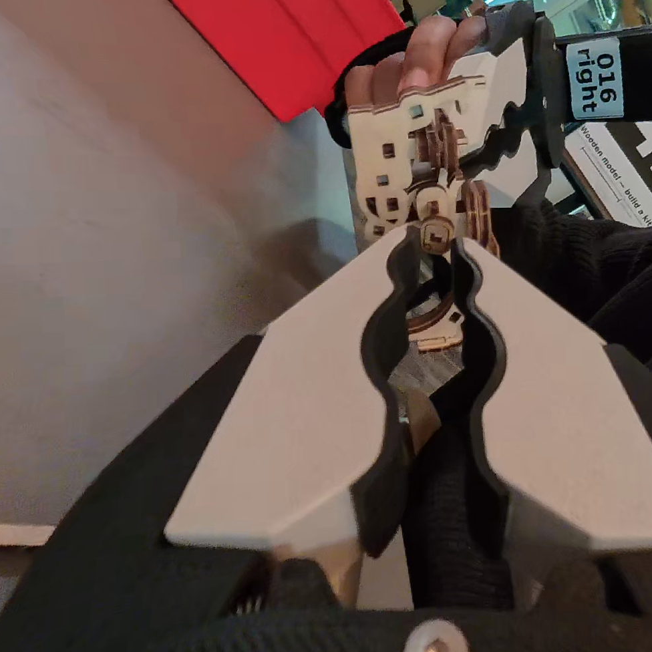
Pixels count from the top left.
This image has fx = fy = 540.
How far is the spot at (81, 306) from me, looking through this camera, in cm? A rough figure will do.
17 cm
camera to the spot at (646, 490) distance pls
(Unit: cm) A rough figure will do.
6 cm
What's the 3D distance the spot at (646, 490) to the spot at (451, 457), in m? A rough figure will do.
0.33 m
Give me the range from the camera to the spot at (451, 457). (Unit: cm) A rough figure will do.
38 cm
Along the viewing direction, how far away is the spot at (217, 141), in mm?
281 mm
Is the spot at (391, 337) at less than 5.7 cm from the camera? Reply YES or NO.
NO
